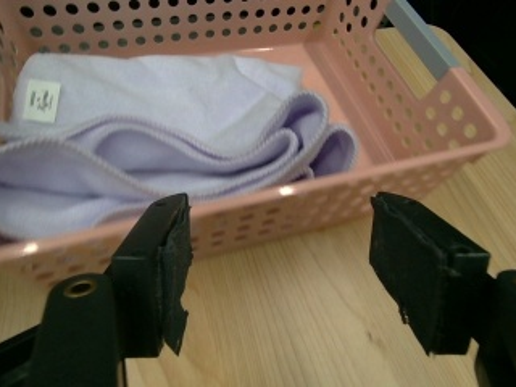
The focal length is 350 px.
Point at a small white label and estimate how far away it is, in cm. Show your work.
Pixel: (41, 100)
Opposite edges: (25, 98), (57, 104)
Apparent span = sqrt((57 - 25)^2 + (104 - 98)^2) = 33 px
Physical span: about 2.0 cm
Depth = focal length * physical span / apparent span = 350 * 2.0 / 33 = 21.2 cm
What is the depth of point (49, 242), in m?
0.14
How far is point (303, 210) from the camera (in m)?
0.20
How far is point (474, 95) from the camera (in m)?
0.22
